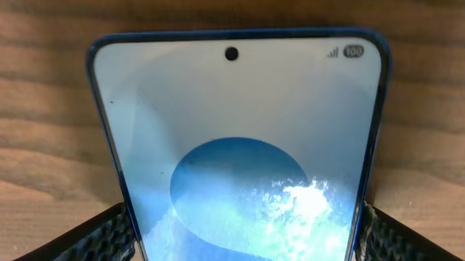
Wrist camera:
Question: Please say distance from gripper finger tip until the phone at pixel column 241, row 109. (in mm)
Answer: I estimate 47 mm.

